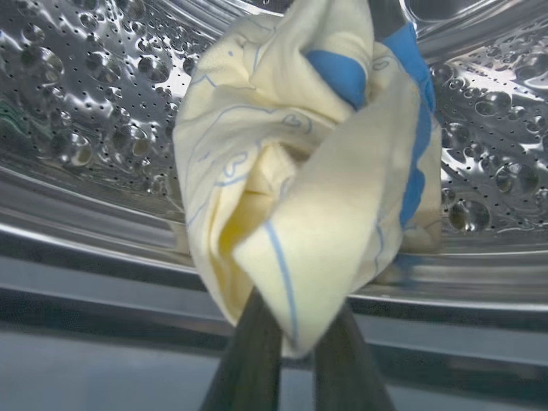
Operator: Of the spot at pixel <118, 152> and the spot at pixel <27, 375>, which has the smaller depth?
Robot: The spot at pixel <27, 375>.
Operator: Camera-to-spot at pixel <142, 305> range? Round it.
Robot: 5 inches.
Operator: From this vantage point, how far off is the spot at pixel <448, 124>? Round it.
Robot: 9 inches.
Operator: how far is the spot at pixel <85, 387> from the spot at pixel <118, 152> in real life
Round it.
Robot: 6 inches.
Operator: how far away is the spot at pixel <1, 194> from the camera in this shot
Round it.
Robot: 4 inches.
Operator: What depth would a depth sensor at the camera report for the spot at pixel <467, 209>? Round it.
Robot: 8 inches.
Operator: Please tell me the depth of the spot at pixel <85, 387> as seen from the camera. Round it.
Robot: 4 inches.
